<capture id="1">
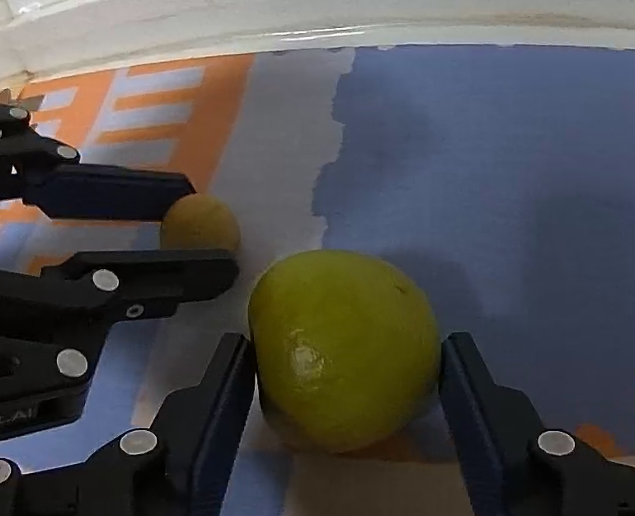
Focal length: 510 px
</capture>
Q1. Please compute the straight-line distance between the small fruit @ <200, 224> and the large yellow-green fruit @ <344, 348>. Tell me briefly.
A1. 75 millimeters or so.

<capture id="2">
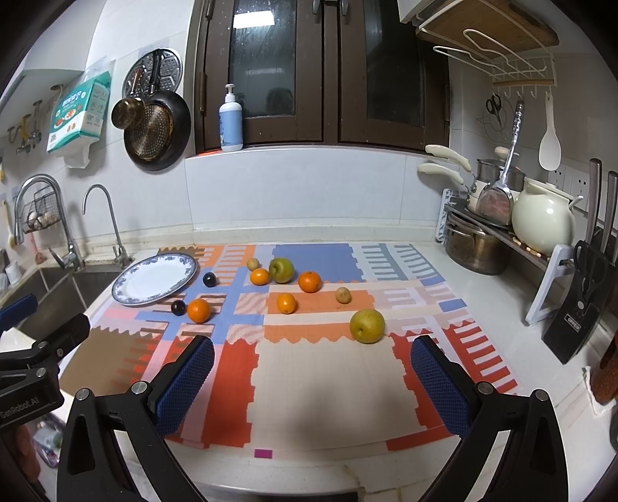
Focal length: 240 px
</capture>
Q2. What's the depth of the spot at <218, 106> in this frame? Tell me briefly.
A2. Somewhere near 508 millimeters.

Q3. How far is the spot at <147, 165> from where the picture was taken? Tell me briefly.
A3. Depth: 483 millimeters.

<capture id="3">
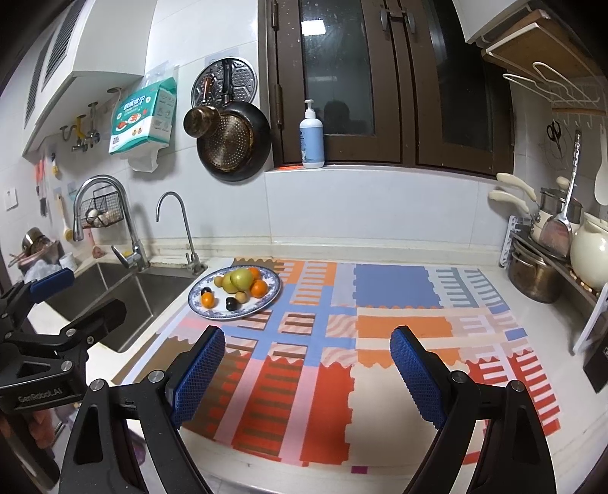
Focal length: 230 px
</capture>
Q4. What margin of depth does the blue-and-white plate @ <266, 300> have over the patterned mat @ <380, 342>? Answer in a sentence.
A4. My estimate is 108 millimeters.

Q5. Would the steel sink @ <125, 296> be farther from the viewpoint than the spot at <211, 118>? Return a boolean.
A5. True

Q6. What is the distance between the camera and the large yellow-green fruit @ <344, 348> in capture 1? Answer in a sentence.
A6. It's roughly 103 millimeters from the lens.

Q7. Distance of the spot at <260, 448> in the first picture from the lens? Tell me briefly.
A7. Close to 134 millimeters.

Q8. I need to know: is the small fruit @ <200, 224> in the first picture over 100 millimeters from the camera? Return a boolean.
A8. True

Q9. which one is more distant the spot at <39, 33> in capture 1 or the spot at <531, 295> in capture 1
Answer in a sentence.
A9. The more distant is the spot at <39, 33> in capture 1.

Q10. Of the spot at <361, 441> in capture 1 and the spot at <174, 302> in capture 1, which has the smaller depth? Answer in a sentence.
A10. The spot at <361, 441> in capture 1 is closer to the camera.

